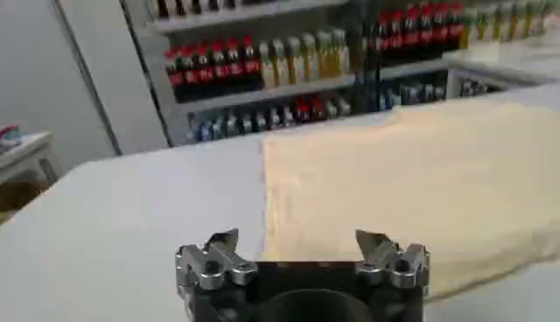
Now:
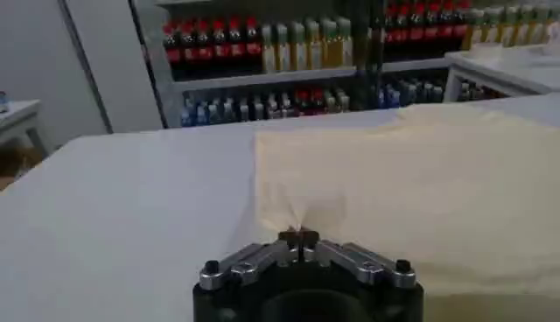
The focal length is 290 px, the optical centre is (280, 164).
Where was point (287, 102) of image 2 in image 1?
[289, 115]
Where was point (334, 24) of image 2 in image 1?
[328, 35]
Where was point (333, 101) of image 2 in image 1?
[335, 111]
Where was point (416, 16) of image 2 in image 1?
[410, 21]
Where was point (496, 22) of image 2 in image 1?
[491, 19]
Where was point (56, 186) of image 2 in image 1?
[62, 210]
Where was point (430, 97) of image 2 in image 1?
[432, 98]
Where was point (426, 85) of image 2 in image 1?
[427, 87]
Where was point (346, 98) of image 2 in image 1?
[348, 107]
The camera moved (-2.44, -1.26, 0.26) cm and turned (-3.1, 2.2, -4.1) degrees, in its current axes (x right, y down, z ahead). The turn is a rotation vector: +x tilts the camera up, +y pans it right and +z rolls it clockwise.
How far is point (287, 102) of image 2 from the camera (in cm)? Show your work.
Same point in image 1: (289, 115)
Lens distortion: small
With the camera's turn undone = (289, 115) rotated by (3.1, -2.2, 4.1) degrees = (282, 99)
Parallax in x = 282 - 287 = -5 px, too small to triangulate
Depth by eye: about 141.6 cm
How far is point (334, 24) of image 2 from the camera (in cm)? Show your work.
Same point in image 1: (328, 35)
Lens distortion: small
With the camera's turn undone = (328, 35) rotated by (3.1, -2.2, 4.1) degrees = (328, 20)
Parallax in x = 328 - 334 = -6 px, too small to triangulate
Depth by eye: about 129.3 cm
